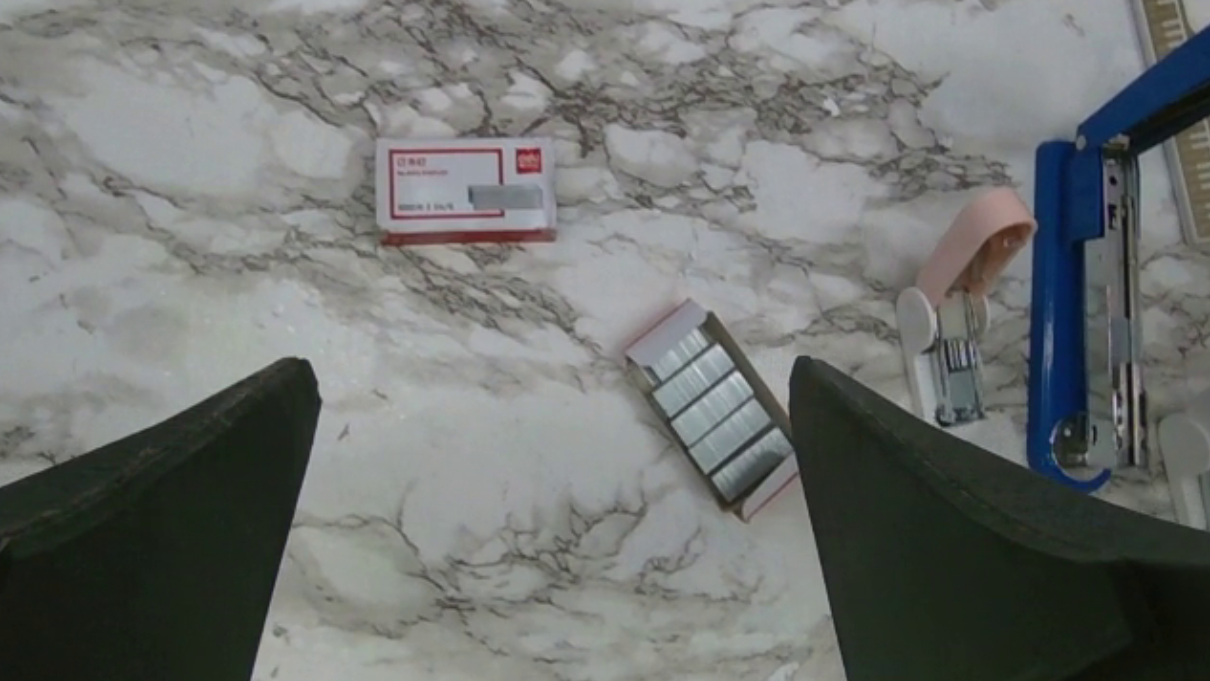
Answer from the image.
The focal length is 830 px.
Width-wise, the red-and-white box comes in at 4 cm.
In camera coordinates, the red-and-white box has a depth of 31 cm.
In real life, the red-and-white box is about 7 cm long.
